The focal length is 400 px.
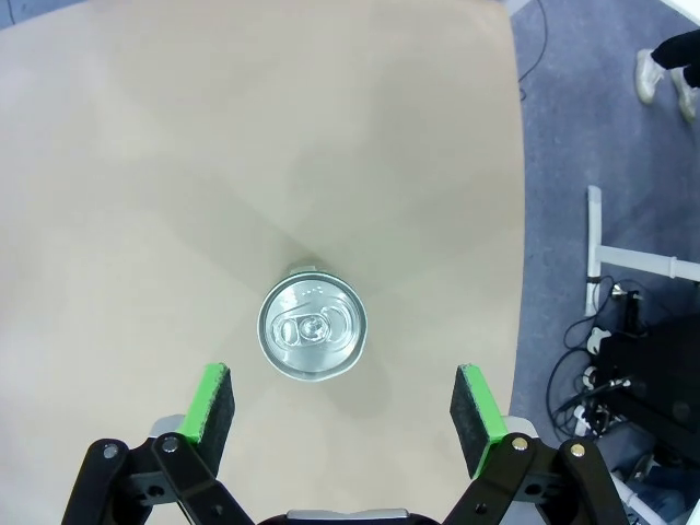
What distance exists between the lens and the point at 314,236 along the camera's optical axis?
32.0 centimetres

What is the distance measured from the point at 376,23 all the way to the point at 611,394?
1.55m

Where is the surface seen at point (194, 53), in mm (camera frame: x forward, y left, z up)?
(285, 137, 189)

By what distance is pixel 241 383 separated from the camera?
1.065ft

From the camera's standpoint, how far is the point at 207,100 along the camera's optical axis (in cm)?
29.2

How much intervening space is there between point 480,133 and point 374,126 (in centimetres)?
10.0

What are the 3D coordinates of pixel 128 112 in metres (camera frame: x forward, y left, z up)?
(0.283, 0.194, 0.138)

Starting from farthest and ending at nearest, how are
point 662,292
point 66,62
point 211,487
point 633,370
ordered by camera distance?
point 662,292
point 633,370
point 66,62
point 211,487

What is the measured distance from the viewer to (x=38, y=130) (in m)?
0.27

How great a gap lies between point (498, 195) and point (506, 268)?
6.9 centimetres

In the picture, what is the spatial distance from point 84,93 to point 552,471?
16.23 inches

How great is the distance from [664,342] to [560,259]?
0.56 m

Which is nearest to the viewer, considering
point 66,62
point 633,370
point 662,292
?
point 66,62

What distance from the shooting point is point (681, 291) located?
1490mm

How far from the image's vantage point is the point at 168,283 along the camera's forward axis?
1.002 feet

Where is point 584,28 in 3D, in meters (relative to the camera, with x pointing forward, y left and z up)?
(1.257, -1.010, 1.053)

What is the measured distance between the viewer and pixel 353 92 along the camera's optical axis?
31.0cm

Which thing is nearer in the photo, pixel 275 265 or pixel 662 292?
pixel 275 265

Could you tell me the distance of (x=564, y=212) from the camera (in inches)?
52.96

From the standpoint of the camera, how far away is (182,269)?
306 mm

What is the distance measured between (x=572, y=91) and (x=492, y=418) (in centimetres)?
164.0

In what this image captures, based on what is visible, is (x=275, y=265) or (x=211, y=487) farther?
(x=275, y=265)

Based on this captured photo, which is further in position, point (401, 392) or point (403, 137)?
point (401, 392)
